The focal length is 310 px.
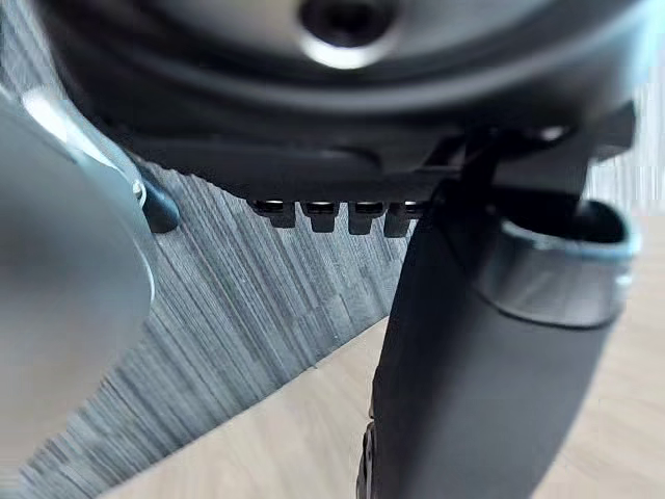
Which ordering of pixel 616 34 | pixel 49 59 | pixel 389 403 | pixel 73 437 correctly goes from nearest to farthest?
1. pixel 616 34
2. pixel 389 403
3. pixel 49 59
4. pixel 73 437

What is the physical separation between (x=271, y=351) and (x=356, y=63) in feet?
2.202

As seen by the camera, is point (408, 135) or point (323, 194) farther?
point (323, 194)

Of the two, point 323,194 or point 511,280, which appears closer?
point 511,280

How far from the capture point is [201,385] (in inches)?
23.81

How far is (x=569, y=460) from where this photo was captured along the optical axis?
0.338m

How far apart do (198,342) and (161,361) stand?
0.222 ft

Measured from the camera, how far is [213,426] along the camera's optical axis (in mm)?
630

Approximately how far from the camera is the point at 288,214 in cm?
12.1

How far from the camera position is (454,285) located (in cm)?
4.8

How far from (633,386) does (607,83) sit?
49.4 centimetres

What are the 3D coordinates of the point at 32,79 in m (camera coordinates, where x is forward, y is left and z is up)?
(0.422, 0.440, 0.261)

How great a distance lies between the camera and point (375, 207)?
0.364ft

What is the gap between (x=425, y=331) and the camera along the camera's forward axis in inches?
2.09

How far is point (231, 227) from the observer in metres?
0.578

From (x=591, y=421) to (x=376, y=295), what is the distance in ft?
1.510

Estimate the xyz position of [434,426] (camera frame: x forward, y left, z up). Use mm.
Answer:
(52, -15, -27)

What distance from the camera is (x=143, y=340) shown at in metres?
0.548

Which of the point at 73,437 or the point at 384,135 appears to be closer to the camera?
the point at 384,135

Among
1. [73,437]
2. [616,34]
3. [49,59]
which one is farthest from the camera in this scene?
[73,437]

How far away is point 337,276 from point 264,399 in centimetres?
31.0

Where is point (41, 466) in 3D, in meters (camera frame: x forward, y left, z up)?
(0.507, 0.514, -0.339)

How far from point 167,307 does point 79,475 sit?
13.11 inches
